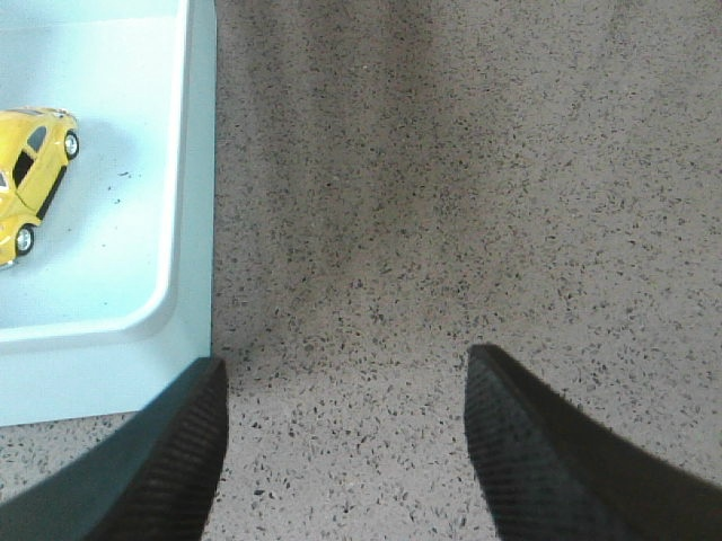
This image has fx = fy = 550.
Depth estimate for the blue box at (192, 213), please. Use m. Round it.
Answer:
0.23 m
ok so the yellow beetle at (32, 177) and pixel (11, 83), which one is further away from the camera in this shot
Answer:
pixel (11, 83)
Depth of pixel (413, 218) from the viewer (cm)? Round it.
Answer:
32 cm
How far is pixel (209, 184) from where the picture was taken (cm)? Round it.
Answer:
30 cm
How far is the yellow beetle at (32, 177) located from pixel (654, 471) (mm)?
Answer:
321 mm
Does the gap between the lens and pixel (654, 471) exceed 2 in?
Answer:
yes
